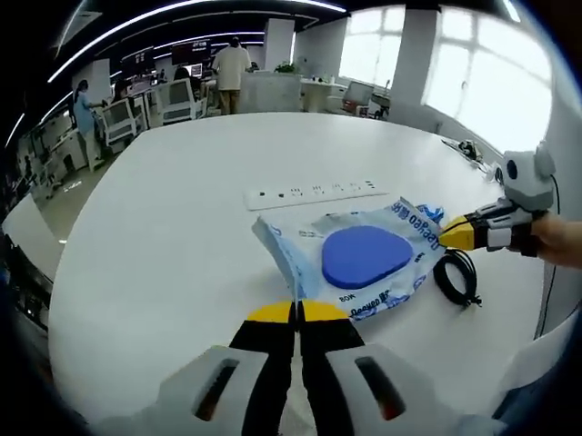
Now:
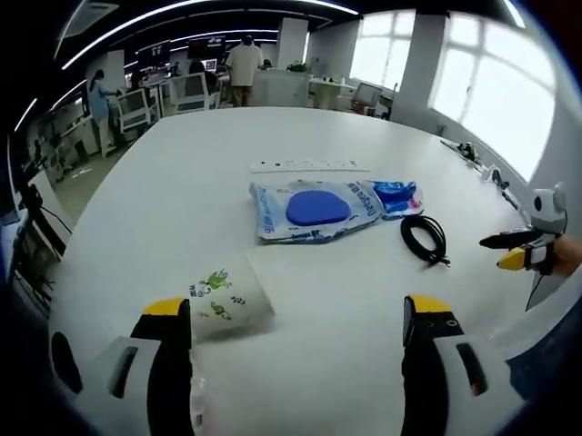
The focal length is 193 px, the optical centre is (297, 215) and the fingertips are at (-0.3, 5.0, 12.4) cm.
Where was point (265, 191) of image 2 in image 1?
[281, 234]
